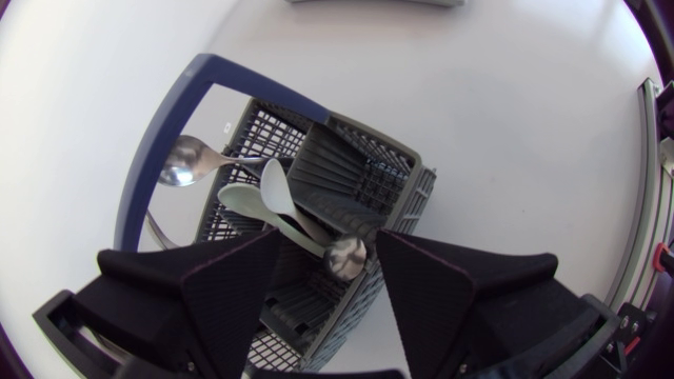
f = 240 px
Operator: What is the distance between the camera and the Basket at pixel (362,173)?
Robot: 23.7 cm.
Operator: Quick one: the surface at (356,22) nearer the lens than the surface at (479,233)? Yes or no?
Robot: No.
Operator: What's the depth to the pale spoons at pixel (266,196)?
Robot: 13.6 cm.
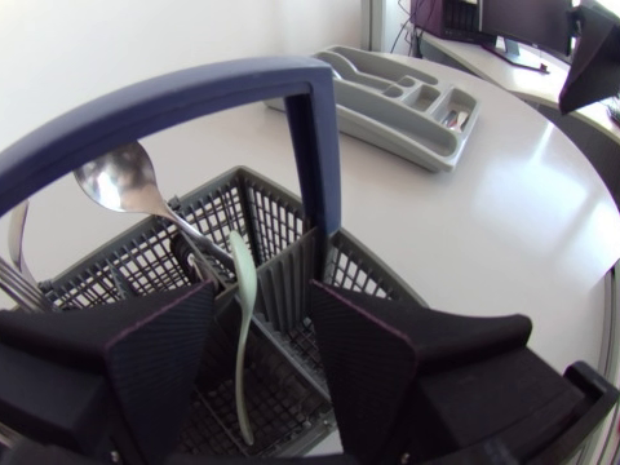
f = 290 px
Operator: What is the distance between the camera and the divider at pixel (292,279)?
Robot: 17.2 cm.
Operator: Quick one: the surface at (252,93) nearer the lens than the blue handle at pixel (92,129)? Yes or no?
Robot: No.
Operator: What's the depth to the surface at (43,284)?
Robot: 11.9 cm.
